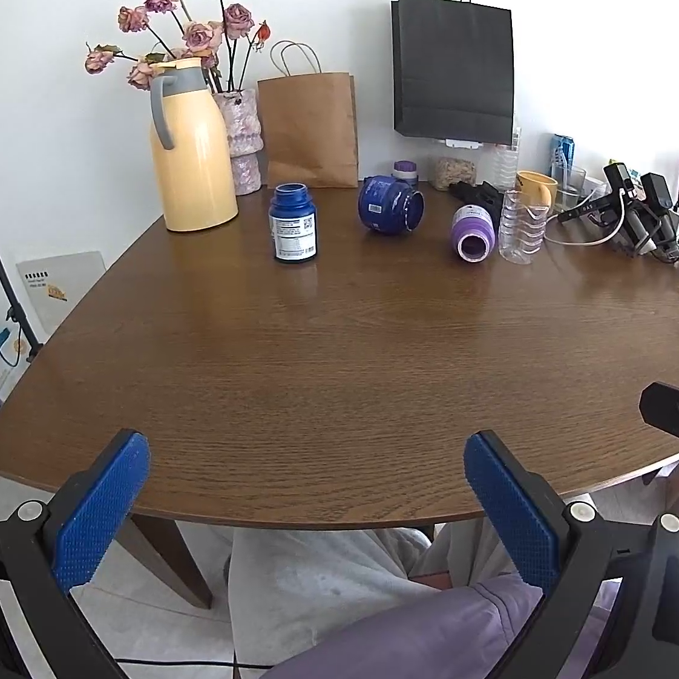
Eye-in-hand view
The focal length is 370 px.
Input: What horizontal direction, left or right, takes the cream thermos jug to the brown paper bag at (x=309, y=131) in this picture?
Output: right
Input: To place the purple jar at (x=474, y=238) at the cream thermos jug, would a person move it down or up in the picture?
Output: up
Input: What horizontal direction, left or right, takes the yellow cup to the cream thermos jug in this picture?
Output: left
